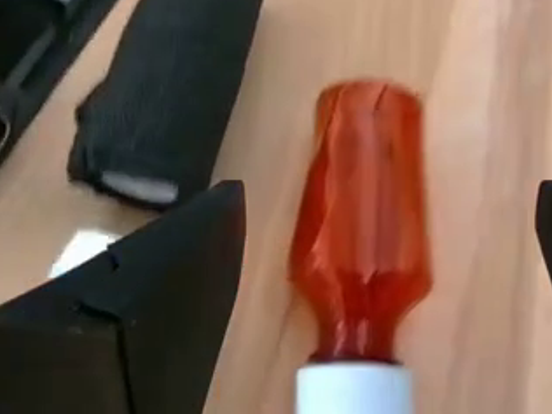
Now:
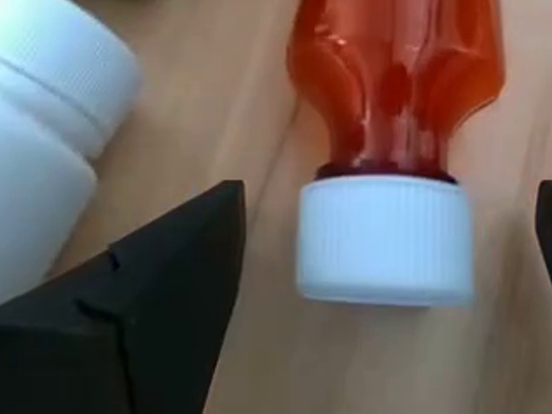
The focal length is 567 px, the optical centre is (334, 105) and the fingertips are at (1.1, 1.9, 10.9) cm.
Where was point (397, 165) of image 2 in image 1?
[361, 355]
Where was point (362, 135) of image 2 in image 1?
[337, 334]
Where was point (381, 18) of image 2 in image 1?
[346, 252]
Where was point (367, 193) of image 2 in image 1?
[342, 375]
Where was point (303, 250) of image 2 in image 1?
out of view
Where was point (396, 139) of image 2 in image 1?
[359, 336]
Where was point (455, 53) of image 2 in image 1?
[395, 273]
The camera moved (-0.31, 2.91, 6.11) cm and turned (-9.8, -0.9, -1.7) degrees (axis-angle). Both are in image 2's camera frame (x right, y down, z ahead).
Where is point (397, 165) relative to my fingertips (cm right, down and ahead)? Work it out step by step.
Same point in image 1: (361, 355)
Lens distortion: small
Corrected for the turn = (361, 355) rotated by (9.8, 0.9, 1.7) degrees = (363, 247)
Shift in y = 247 - 165 = 82 px
Pixels from centre = 247 - 105 = 142 px
Depth = (focal length * move down - pixels from centre * move ahead) / shift = (567 * 2.91 - 142 * 6.11) / 82 = (1649.97 - 867.62) / 82 = 782.35 / 82 = 9.5 cm
Right of the camera = (x - centre x) * depth / focal length = (397 - 334) * 9.5 / 567 = 1.1 cm
Down from the camera = (y - centre y) * depth / focal length = (165 - 105) * 9.5 / 567 = 1.0 cm
From the fingertips = (right, down, depth) - fingertips = (1.1, 1.0, 9.5) - (1.1, 1.9, 10.9) = (0.0, -0.9, -1.4) cm
Between the fingers? maybe
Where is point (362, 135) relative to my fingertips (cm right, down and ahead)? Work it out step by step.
Same point in image 1: (337, 334)
Lens distortion: small
Corrected for the turn = (337, 334) rotated by (9.8, 0.9, 1.7) degrees = (340, 228)
Shift in y = 228 - 135 = 93 px
Pixels from centre = 228 - 105 = 123 px
Depth = (focal length * move down - pixels from centre * move ahead) / shift = (567 * 2.91 - 123 * 6.11) / 93 = (1649.97 - 751.53) / 93 = 898.44 / 93 = 9.7 cm
Right of the camera = (x - centre x) * depth / focal length = (362 - 334) * 9.7 / 567 = 0.5 cm
Down from the camera = (y - centre y) * depth / focal length = (135 - 105) * 9.7 / 567 = 0.5 cm
From the fingertips = (right, down, depth) - fingertips = (0.5, 0.5, 9.7) - (1.1, 1.9, 10.9) = (-0.6, -1.4, -1.2) cm
Between the fingers? maybe
